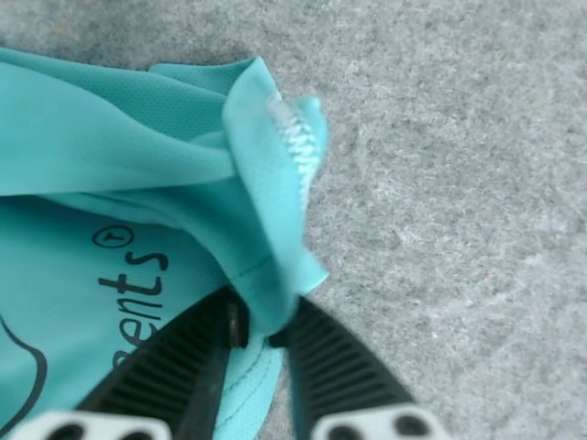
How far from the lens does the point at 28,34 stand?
6.33 inches

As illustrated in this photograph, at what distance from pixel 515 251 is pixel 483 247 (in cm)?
1.2

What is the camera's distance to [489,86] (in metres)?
0.162

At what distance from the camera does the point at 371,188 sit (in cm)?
15.8

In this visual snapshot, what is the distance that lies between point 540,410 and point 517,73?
0.129 meters

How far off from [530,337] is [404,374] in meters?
0.049

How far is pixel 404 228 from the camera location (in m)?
0.157

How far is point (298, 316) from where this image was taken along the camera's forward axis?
112 mm

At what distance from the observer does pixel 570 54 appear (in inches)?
6.47

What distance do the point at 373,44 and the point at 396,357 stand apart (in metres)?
0.119

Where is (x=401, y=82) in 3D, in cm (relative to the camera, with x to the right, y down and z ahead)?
(4.4, -5.1, 16.1)

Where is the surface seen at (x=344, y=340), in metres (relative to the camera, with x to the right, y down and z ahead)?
(0.014, 0.030, 0.101)

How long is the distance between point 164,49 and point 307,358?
0.126 m

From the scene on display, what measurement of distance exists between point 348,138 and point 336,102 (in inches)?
0.58

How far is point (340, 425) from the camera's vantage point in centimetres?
7.5

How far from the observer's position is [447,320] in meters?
0.157

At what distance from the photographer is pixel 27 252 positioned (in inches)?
5.33

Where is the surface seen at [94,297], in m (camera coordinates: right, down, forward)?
(-0.064, 0.027, 0.138)
